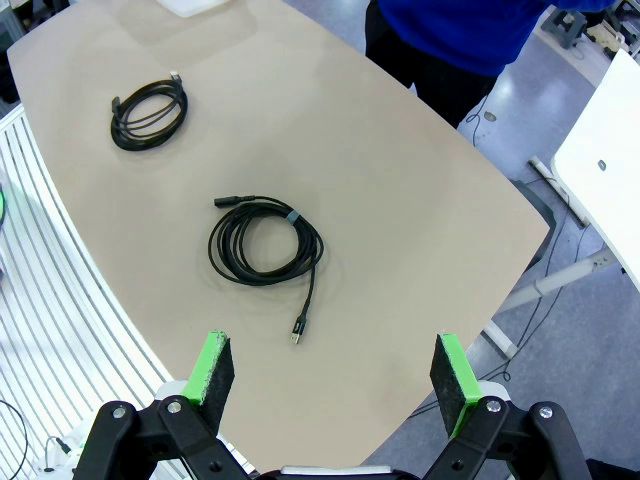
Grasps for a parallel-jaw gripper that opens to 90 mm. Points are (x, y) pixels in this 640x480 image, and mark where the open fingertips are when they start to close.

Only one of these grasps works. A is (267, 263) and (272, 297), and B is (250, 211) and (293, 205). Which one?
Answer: A

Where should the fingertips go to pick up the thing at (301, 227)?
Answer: [[200, 245], [252, 242]]

